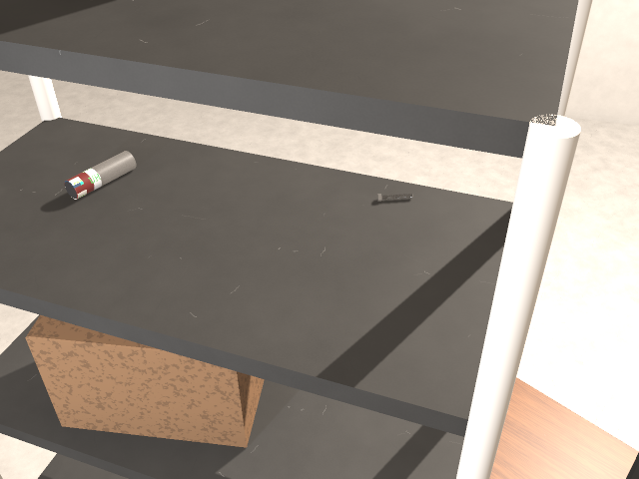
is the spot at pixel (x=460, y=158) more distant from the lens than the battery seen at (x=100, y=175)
Yep
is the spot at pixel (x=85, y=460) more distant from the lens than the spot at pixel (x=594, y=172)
Nope
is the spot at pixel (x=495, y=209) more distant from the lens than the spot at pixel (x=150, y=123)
Nope
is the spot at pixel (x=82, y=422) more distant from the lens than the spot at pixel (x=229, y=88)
Yep
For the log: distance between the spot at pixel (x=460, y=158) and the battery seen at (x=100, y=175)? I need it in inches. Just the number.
109.5
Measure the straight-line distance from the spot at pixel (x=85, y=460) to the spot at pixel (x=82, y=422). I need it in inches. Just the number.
1.1
